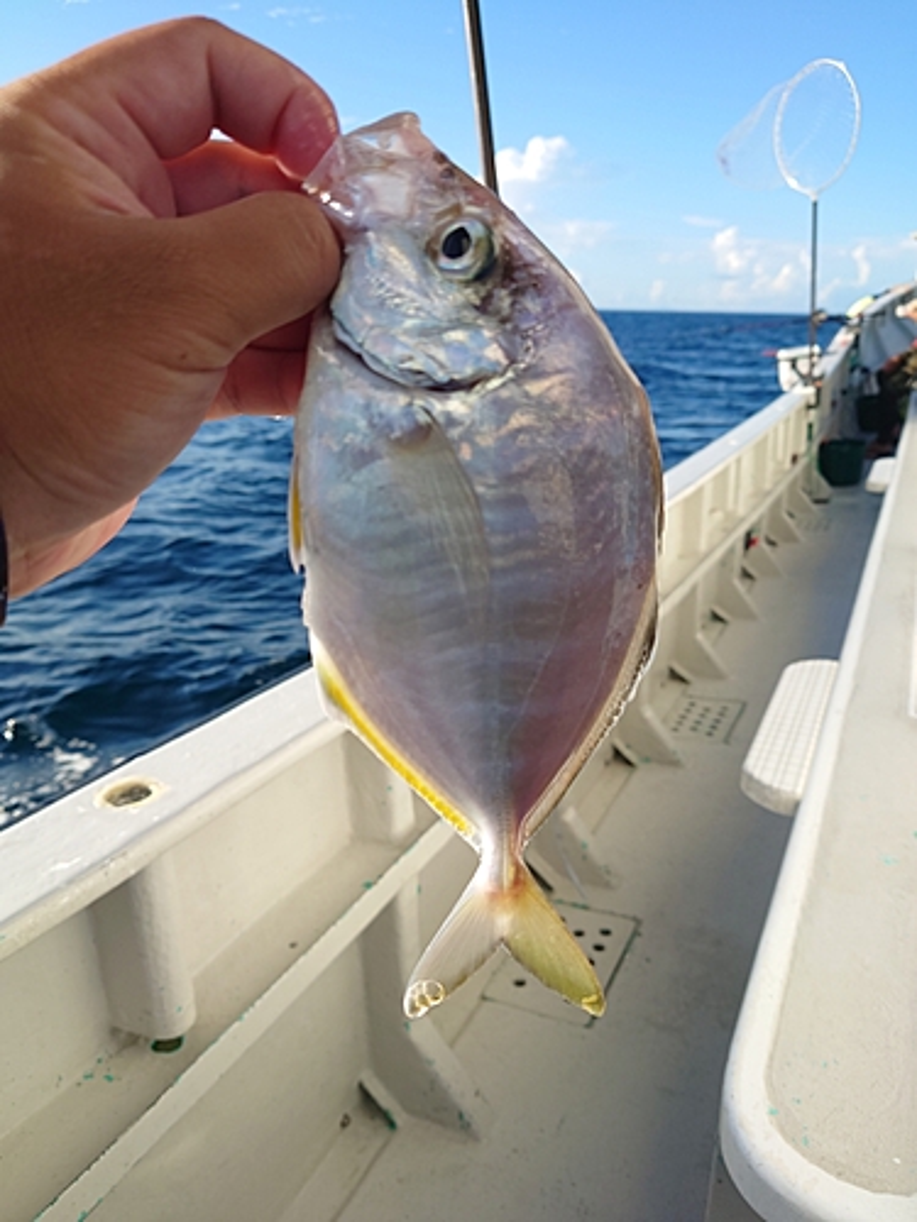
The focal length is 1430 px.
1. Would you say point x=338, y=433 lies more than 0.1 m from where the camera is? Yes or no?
yes
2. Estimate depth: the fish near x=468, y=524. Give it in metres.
0.278 m
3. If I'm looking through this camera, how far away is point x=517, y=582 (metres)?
0.282 m
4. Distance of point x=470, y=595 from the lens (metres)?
0.282 m
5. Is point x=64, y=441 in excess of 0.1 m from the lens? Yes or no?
yes
